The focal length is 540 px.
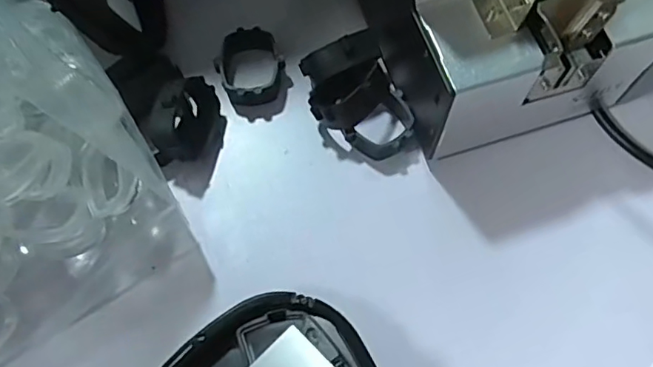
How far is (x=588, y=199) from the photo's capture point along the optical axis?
12.36 inches

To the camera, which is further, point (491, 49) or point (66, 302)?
point (66, 302)

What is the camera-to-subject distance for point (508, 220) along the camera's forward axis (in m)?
0.31

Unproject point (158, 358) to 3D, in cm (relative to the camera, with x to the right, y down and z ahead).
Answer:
(-8.8, 9.2, 28.5)

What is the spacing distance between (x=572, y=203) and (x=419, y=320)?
0.370ft

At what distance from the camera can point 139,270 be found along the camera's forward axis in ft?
1.00

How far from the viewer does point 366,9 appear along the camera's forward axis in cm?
36.8

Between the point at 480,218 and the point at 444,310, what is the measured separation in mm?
58

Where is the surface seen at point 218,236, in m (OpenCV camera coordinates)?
(-0.062, 0.031, 0.315)

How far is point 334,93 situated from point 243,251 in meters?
0.11

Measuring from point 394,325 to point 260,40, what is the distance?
193 mm

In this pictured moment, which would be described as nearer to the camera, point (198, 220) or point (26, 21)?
point (26, 21)

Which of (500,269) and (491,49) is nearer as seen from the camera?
(491,49)

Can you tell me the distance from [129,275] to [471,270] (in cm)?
19.2

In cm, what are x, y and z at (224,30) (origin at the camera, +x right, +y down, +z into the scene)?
(-6.8, -10.2, 36.3)

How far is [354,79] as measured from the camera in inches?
12.68

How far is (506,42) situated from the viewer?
26.5 cm

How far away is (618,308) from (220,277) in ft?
0.71

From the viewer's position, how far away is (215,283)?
0.30 m

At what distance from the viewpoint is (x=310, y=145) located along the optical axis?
33.7 centimetres

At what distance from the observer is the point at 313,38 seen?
0.37 meters
